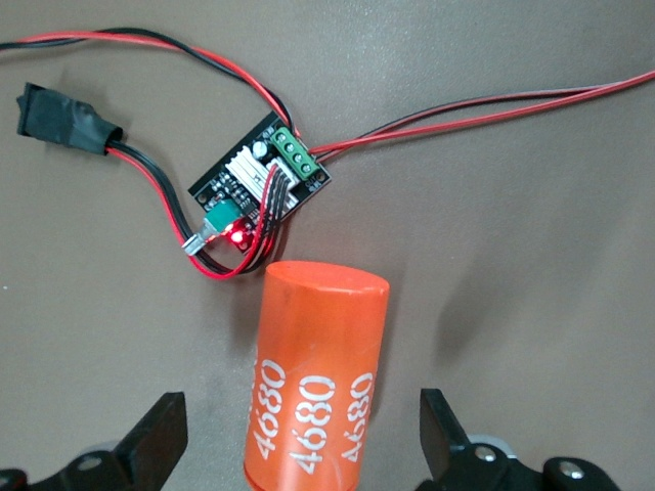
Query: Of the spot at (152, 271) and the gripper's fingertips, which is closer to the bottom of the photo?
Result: The gripper's fingertips are closer to the bottom edge than the spot at (152, 271).
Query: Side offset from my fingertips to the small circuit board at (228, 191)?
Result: It comes to 31 millimeters to the left.
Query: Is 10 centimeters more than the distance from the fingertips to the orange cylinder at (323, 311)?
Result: Yes.
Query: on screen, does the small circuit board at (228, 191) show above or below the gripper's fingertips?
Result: The small circuit board at (228, 191) appears above the gripper's fingertips in the picture.
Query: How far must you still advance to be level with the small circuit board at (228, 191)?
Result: That'd be 6 millimeters.
